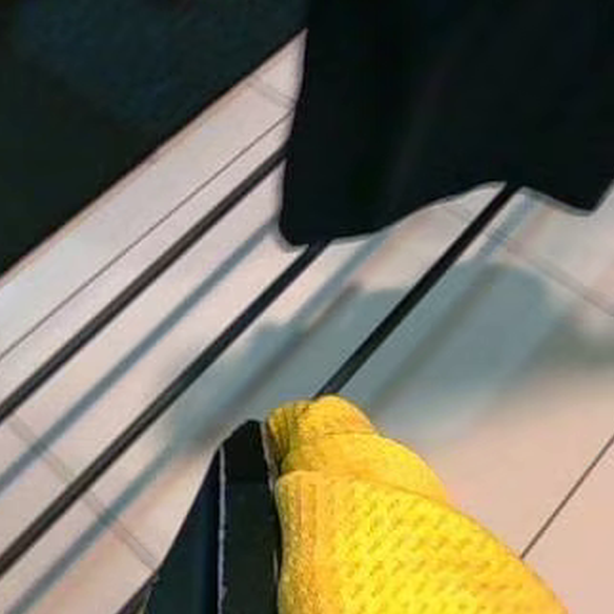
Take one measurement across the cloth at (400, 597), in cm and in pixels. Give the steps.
Physical size: about 2.4 cm
Endpoints: (278, 602), (549, 591)
Size in pixels = sqrt((549 - 278)^2 + (602 - 591)^2) = 271 px
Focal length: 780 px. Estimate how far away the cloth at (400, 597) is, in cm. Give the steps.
Distance = focal length * physical size / size in pixels = 780 * 2.4 / 271 = 6.9 cm
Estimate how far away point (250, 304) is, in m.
0.89
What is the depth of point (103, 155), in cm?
98.9
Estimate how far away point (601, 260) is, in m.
0.91
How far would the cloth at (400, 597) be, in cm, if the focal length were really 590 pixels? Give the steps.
Distance = focal length * physical size / size in pixels = 590 * 2.4 / 271 = 5.2 cm
